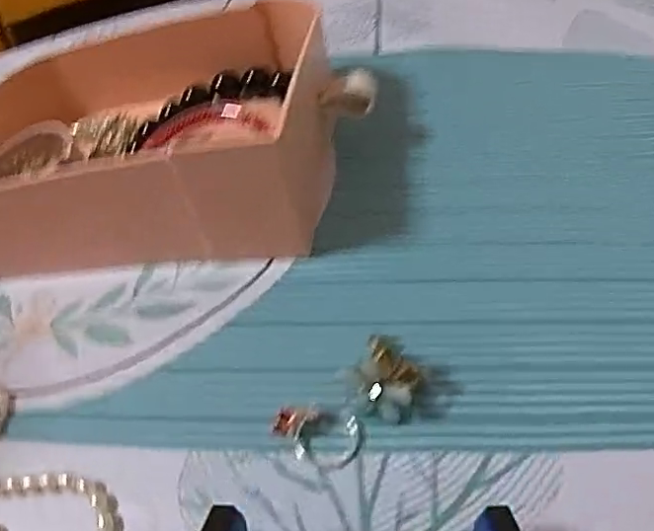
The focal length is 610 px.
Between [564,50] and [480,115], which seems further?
[564,50]

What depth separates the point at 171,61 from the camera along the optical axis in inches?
11.41

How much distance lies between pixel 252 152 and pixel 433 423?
9.2cm

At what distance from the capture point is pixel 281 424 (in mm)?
155

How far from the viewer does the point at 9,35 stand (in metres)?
0.973

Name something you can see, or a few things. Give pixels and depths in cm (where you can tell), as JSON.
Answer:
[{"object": "thin pearl necklace", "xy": [11, 484]}, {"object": "pink box", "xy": [121, 216], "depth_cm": 19.9}, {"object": "ring", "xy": [321, 438]}, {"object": "teal flower clip", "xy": [391, 379], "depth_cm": 15.2}]

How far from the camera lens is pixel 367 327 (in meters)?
0.179

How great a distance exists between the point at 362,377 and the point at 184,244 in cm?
8.6

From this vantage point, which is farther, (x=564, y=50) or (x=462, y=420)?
(x=564, y=50)

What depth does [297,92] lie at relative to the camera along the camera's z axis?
0.637 feet

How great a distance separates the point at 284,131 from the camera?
0.577 ft

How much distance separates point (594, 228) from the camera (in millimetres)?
195

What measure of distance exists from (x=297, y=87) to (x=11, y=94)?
183 millimetres

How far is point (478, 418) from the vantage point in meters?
0.151

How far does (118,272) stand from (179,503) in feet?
0.328

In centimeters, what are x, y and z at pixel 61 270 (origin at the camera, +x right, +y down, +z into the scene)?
(-10.4, -0.1, 22.3)

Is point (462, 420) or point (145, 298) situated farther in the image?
point (145, 298)

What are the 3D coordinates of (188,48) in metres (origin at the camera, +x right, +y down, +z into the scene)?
(-0.069, -0.110, 0.284)
